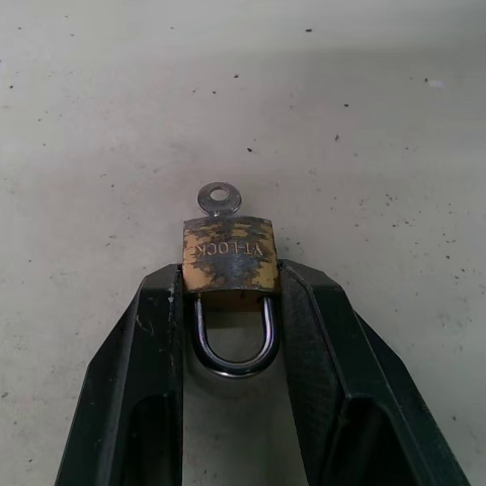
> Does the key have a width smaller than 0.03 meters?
Yes
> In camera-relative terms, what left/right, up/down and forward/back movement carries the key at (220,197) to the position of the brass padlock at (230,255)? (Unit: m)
Right 0.001 meters, down 0.015 meters, back 0.017 meters
